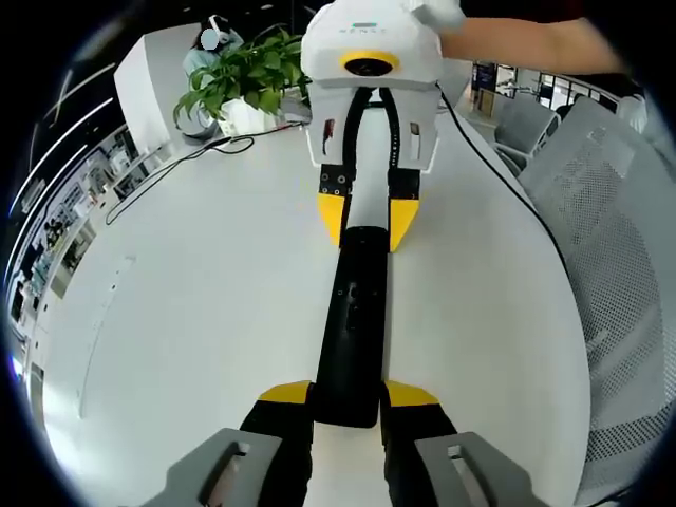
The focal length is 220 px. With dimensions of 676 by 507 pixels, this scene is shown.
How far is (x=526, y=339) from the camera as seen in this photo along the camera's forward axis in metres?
0.127

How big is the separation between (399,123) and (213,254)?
21.6 cm

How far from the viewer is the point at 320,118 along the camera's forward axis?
0.125 m

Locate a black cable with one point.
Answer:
[158,180]

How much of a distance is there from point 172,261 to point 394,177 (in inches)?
10.42

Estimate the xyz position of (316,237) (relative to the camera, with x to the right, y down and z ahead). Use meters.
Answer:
(-0.032, -0.031, 0.208)

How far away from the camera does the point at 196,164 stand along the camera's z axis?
422 millimetres

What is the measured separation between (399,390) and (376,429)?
1.77 inches

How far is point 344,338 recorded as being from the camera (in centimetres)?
12.2

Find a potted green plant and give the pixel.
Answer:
[248,79]

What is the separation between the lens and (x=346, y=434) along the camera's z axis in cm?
10.7

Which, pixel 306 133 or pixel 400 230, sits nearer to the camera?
pixel 400 230

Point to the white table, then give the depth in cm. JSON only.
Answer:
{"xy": [190, 317], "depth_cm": 16.3}

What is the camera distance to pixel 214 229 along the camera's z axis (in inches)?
9.28

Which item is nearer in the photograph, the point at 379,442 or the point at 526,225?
the point at 379,442

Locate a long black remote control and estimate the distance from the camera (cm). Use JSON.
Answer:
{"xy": [357, 317], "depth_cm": 12.9}

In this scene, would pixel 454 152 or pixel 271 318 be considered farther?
pixel 454 152

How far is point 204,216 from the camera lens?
25.9 centimetres

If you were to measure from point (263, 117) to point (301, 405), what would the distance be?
0.610m

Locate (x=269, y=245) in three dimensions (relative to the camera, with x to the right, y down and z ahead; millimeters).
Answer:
(-78, -23, 207)

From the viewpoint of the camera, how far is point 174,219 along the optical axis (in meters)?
0.271
